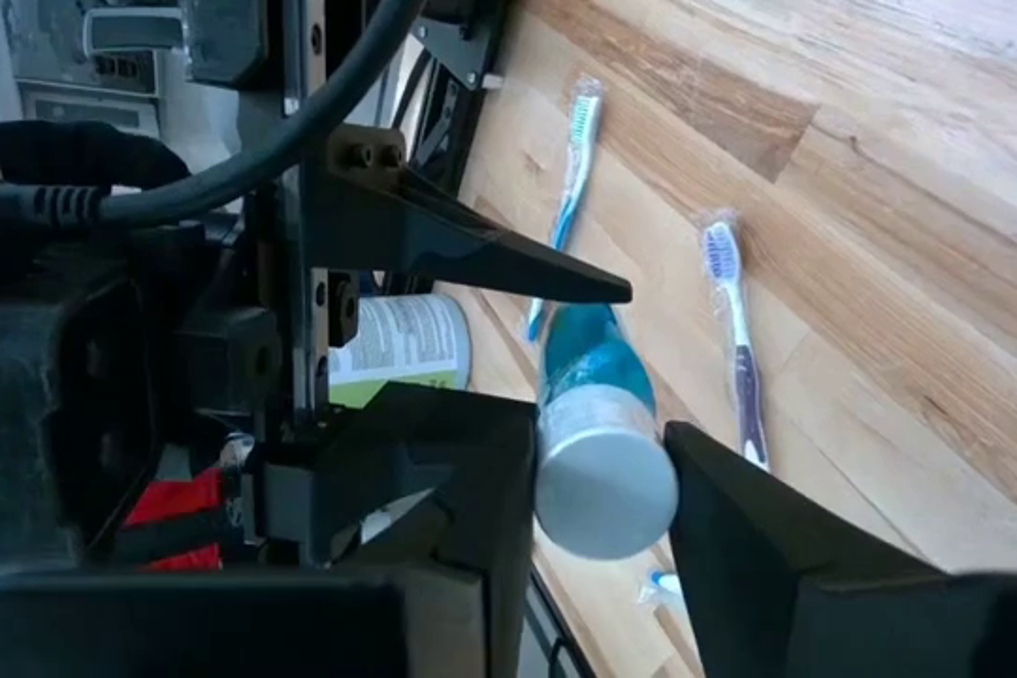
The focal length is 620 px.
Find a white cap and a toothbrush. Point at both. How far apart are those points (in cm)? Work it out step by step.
White cap: at (605, 473), depth ≈ 9.2 cm
Toothbrush: at (722, 257), depth ≈ 31.8 cm
Gap in the image plane ≈ 10.6 cm
Depth gap = 31.8 - 9.2 = 22.6 cm
Distance = sqrt(gap in the image plane^2 + depth gap^2) = sqrt(10.6^2 + 22.6^2) = 25.0 cm
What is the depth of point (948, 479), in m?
0.25
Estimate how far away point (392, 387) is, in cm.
19.4
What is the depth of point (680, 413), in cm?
36.9
